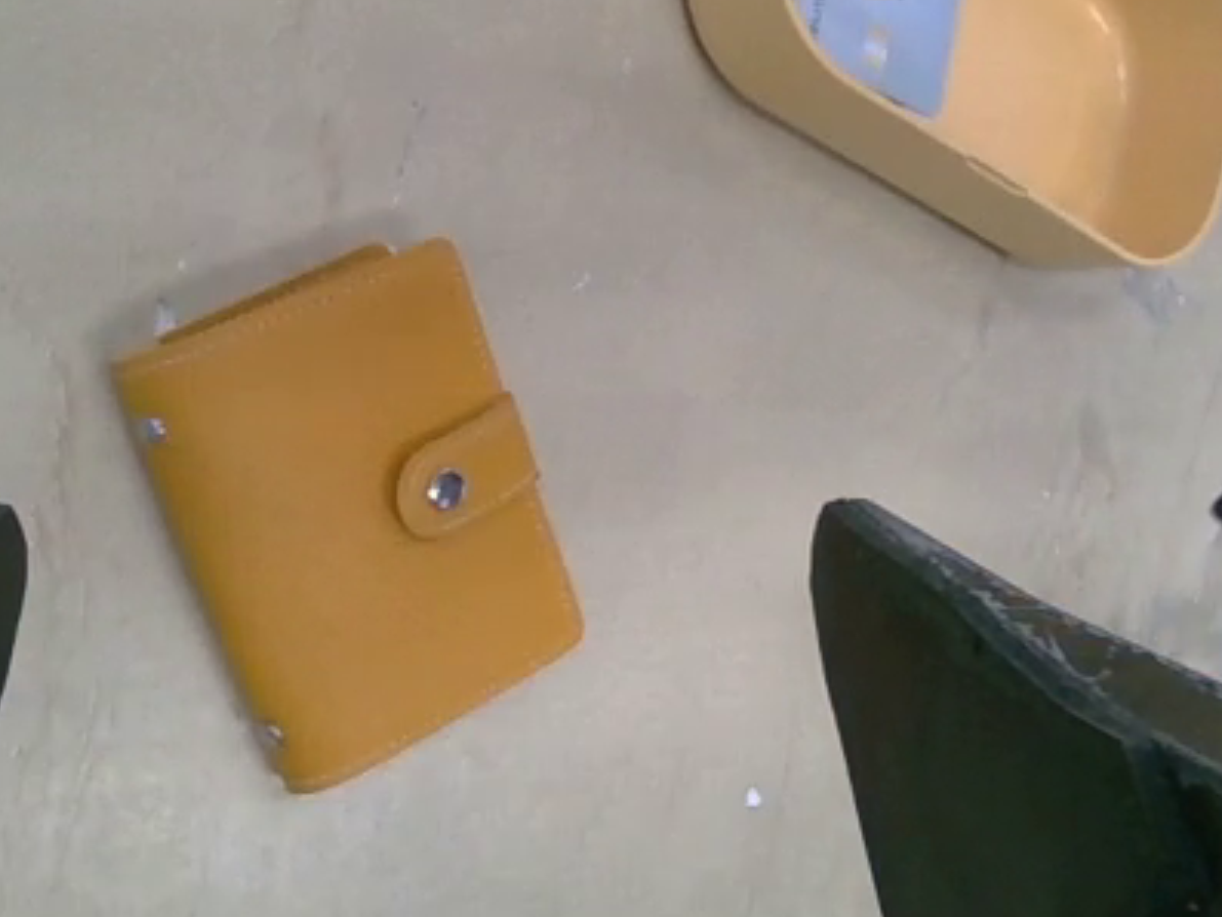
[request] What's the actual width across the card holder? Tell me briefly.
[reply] Probably around 8.0cm.
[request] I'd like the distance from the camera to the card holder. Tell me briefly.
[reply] Close to 28.3cm.
